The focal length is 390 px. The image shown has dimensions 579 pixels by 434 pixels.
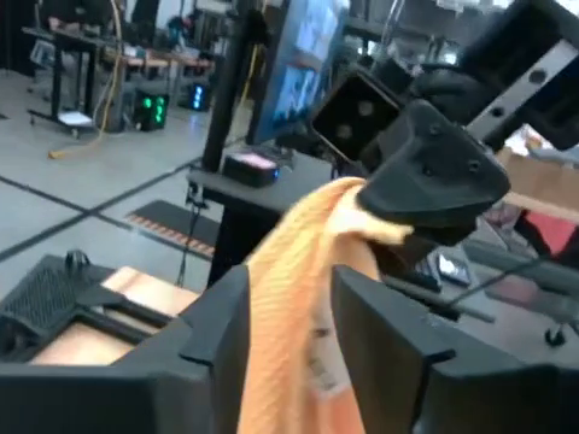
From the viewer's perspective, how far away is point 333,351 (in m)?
0.151

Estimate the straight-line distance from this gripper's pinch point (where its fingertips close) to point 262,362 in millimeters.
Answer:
43

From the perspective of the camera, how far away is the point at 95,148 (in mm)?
3747

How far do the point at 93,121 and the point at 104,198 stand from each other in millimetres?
1677

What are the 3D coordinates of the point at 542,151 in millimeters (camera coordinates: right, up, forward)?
(1145, 299, 1880)

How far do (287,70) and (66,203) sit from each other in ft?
7.845

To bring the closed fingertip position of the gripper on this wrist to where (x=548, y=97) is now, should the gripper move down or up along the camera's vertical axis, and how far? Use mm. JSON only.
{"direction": "up", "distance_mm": 74}

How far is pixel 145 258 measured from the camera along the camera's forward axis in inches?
91.96

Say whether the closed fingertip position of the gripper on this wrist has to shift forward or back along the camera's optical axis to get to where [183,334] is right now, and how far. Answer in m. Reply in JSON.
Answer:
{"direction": "back", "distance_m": 0.046}

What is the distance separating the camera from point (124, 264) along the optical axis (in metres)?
2.210

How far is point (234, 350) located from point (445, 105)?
0.576 ft

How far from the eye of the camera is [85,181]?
3057mm

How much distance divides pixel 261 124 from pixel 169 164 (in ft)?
10.957

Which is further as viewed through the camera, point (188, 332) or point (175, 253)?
point (175, 253)

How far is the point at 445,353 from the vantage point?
0.063 meters

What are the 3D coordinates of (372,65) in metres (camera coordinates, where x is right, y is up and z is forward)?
(0.048, 0.089, 0.234)

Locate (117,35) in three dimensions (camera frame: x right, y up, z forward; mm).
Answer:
(-1857, 1961, 4054)

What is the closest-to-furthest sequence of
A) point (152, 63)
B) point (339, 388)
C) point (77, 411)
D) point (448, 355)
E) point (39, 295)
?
1. point (77, 411)
2. point (448, 355)
3. point (339, 388)
4. point (39, 295)
5. point (152, 63)

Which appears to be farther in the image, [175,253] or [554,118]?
[175,253]

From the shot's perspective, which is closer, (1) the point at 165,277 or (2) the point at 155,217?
(1) the point at 165,277

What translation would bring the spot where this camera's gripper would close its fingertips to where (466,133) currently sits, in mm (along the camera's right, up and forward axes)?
(82, 59, 79)

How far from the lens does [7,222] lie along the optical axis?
2253 mm

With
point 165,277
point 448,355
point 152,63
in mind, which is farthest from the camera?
point 152,63

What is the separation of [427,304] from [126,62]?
4.478m

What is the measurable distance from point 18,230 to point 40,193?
0.548m

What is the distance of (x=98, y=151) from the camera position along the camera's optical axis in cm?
370.3

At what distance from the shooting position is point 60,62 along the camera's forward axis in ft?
12.691
